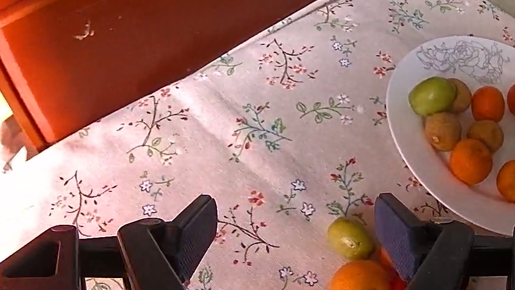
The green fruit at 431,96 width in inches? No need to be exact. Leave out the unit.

1

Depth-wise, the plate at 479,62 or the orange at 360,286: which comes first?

orange

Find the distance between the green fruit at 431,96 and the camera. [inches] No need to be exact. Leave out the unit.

11

